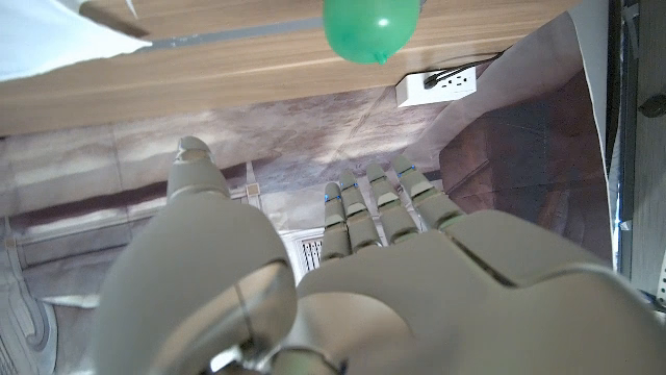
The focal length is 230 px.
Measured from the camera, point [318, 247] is 52.0 centimetres away.
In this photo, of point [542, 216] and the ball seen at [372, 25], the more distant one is point [542, 216].
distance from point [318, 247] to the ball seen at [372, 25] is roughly 42.6 centimetres
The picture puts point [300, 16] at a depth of 24.5 centimetres.
